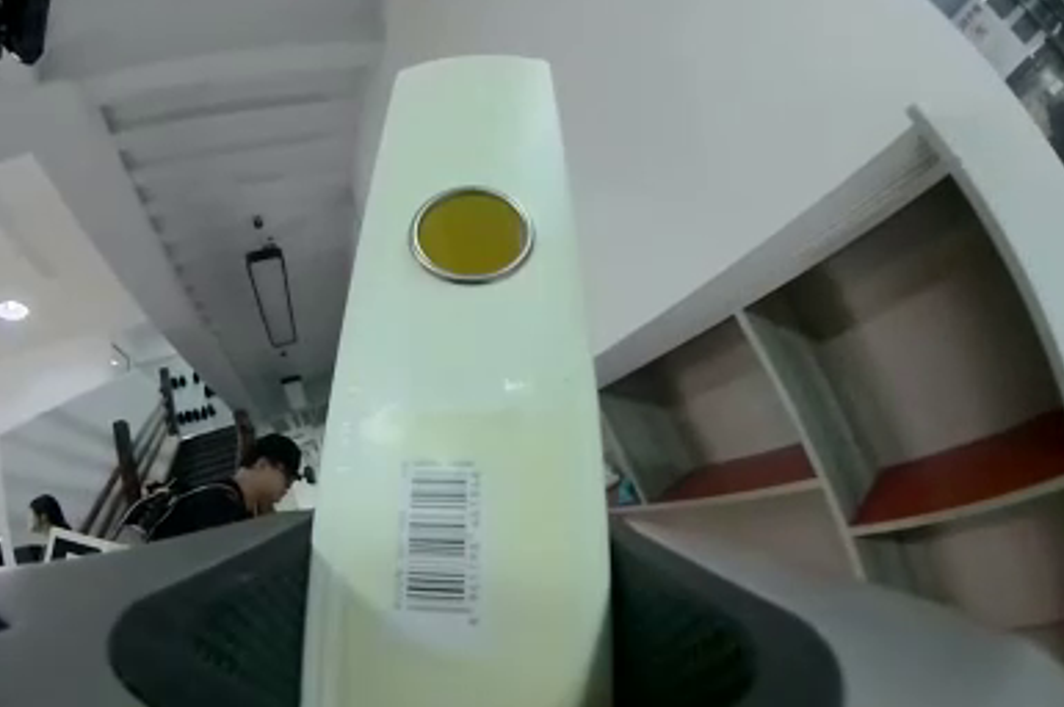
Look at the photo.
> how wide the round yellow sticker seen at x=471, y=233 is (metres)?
0.031
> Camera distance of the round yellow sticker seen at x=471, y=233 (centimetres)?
10.3
